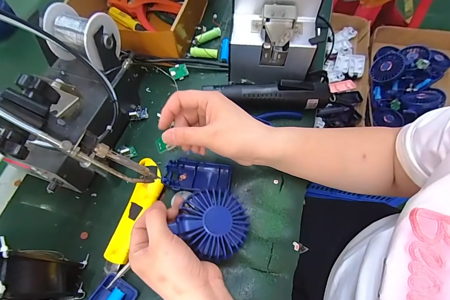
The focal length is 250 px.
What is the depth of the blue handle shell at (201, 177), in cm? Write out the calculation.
Endpoints: (164, 174), (231, 177)
Actual size ≈ 9.7 cm
Size in pixels = √((231 - 164)² + (177 - 174)²) = 67 px
Depth = focal length · actual size / size in pixels = 250 · 9.7 / 67 = 36.2 cm
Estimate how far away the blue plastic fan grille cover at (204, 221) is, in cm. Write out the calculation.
Endpoints: (185, 199), (239, 249)
Actual size ≈ 8.5 cm
Size in pixels = √((239 - 185)² + (249 - 199)²) = 74 px
Depth = focal length · actual size / size in pixels = 250 · 8.5 / 74 = 28.7 cm
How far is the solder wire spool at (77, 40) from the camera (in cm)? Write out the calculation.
Endpoints: (45, 41), (120, 41)
Actual size ≈ 9.7 cm
Size in pixels = 120 - 45 = 75 px
Depth = focal length · actual size / size in pixels = 250 · 9.7 / 75 = 32.3 cm
